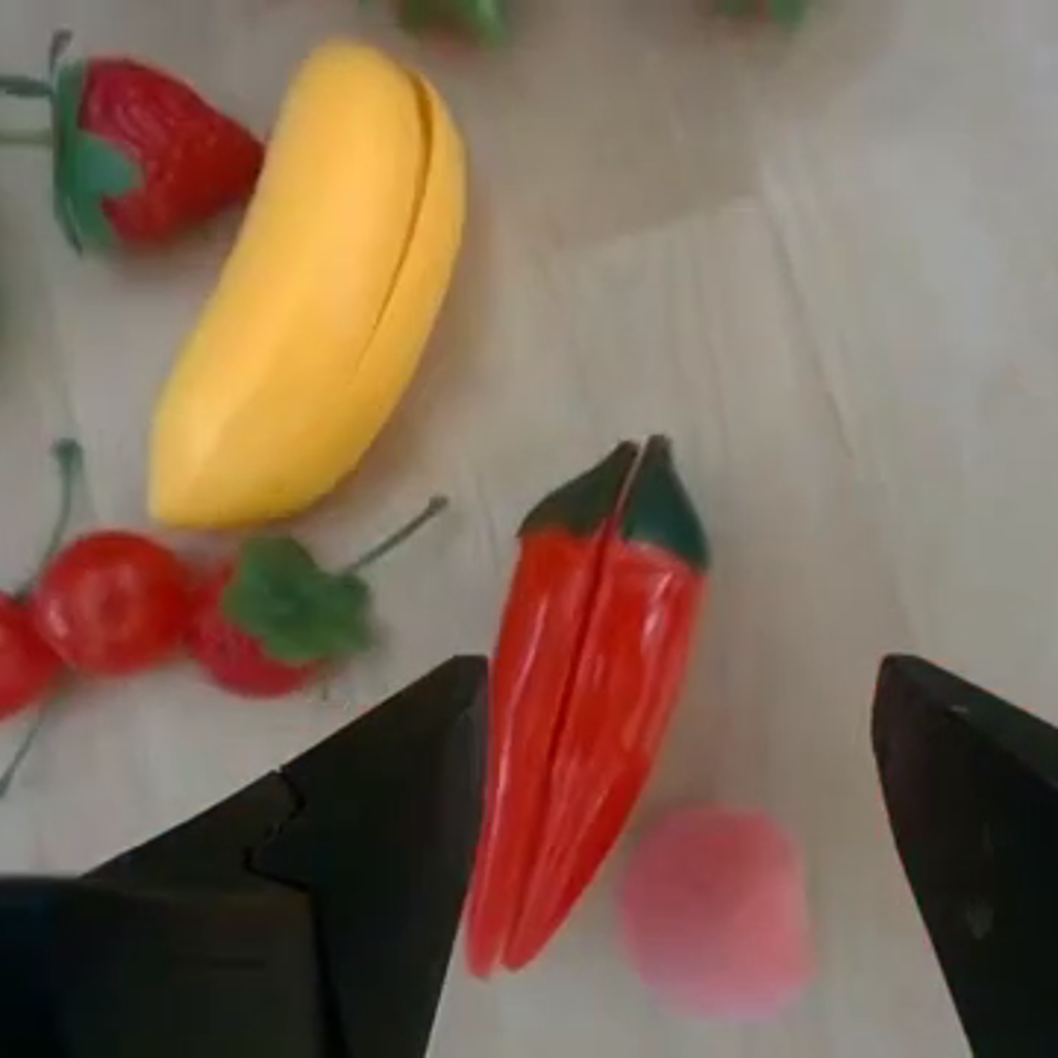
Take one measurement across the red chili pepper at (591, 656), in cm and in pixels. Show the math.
True size ≈ 8.2 cm
Endpoints: (528, 962), (636, 444)
Size in pixels = √((636 − 528)² + (962 − 444)²) = 529 px
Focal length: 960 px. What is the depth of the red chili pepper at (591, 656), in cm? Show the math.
Distance from the camera = focal length × true size ÷ size in pixels = 960 × 8.2 ÷ 529 = 14.9 cm
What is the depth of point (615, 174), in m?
0.182
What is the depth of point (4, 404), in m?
0.187
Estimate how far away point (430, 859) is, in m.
0.081
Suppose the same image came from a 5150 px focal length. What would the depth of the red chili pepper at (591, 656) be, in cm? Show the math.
Distance from the camera = focal length × true size ÷ size in pixels = 5150 × 8.2 ÷ 529 = 79.8 cm
